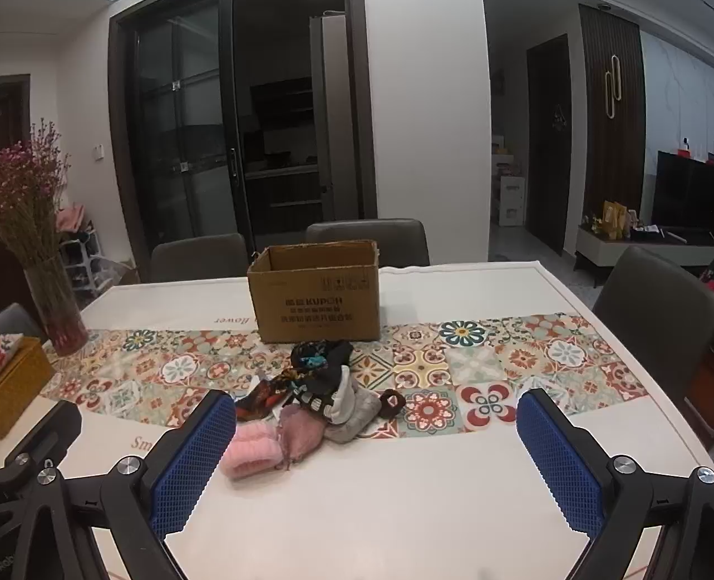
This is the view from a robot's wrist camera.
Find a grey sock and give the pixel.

x=357, y=417

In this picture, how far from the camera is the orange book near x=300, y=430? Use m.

Not in frame

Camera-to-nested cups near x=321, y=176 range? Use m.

Not visible

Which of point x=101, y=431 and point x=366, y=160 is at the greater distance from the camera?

Point x=366, y=160

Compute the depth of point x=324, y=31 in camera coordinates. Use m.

About 1.48 meters

